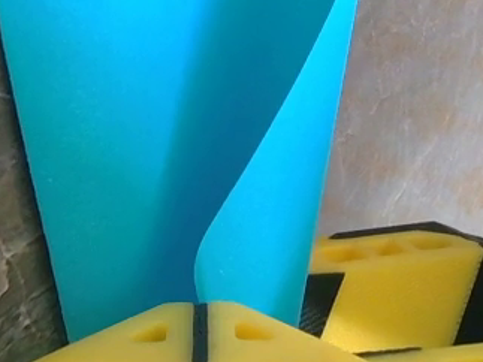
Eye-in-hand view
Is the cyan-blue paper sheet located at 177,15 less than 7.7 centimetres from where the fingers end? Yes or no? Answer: Yes
